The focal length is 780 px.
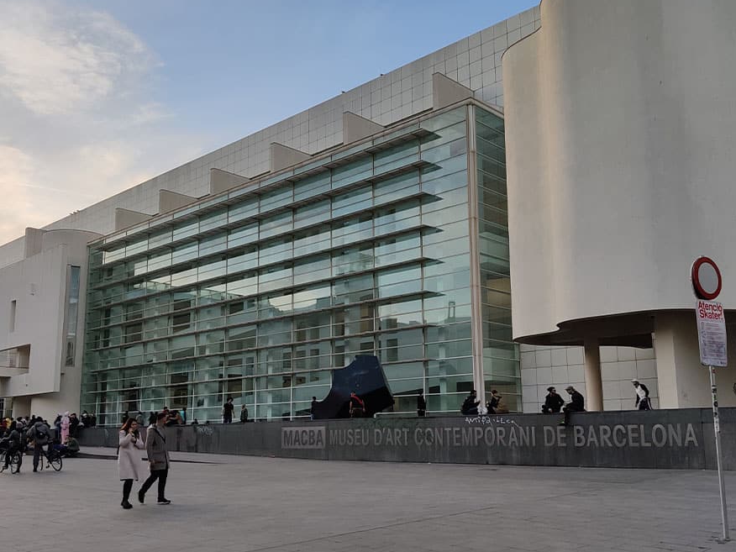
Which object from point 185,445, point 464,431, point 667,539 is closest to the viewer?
point 667,539

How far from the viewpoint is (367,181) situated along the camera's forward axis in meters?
38.0

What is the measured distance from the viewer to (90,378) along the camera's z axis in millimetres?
56588

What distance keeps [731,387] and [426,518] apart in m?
18.8

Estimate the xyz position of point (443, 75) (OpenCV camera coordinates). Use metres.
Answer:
(3.46, -9.25, 36.16)

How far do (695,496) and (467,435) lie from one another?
9.92 meters

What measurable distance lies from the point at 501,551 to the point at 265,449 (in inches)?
891

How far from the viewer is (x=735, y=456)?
17351mm

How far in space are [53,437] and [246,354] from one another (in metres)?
19.3

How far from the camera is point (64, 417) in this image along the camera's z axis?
3287 centimetres

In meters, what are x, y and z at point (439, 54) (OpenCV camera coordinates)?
(3.74, -11.56, 40.88)

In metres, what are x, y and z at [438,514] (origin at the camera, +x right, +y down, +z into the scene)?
(1.04, 3.50, 11.48)

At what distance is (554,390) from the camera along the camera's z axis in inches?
967

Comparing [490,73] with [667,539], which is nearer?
[667,539]

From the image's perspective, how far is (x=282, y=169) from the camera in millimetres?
43152

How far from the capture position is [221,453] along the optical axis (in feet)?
105

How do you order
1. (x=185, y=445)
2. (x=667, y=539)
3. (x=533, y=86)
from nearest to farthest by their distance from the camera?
(x=667, y=539) < (x=533, y=86) < (x=185, y=445)

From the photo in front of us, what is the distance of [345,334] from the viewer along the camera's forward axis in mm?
38085

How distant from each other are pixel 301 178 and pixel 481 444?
76.7ft

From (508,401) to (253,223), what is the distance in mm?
19364

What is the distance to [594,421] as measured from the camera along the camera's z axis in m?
19.8

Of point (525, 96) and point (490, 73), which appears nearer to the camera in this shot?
point (525, 96)
